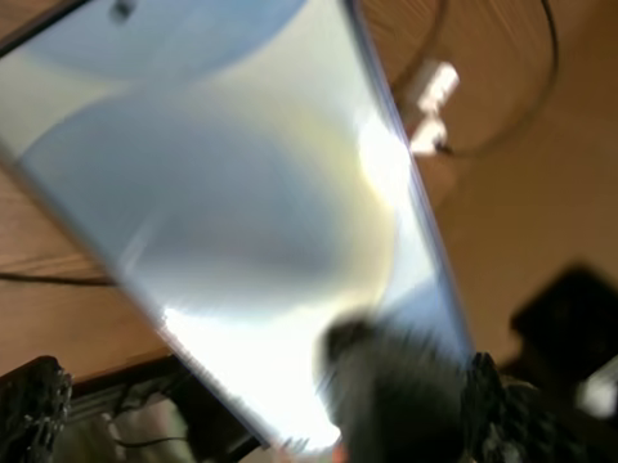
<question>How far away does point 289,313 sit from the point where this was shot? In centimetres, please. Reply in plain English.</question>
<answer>12.0cm from the camera.</answer>
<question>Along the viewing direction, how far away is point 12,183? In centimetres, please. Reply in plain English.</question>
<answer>The camera is 26.6cm from point 12,183.</answer>
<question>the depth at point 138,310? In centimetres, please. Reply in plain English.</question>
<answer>Looks like 45.1cm.</answer>
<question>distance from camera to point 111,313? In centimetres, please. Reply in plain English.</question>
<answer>Roughly 42.3cm from the viewpoint.</answer>
